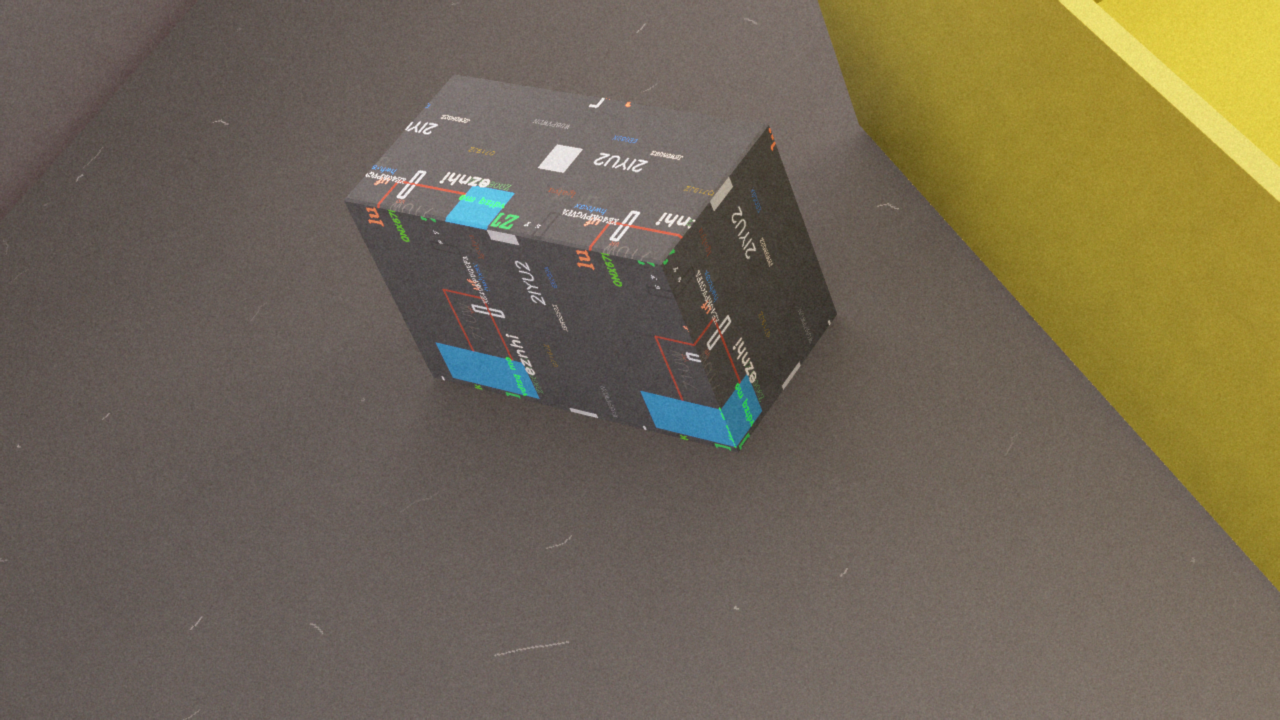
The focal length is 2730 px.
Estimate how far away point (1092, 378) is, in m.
0.786
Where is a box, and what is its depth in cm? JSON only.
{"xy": [597, 256], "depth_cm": 78.1}
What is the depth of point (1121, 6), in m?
0.906
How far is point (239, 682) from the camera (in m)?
0.814
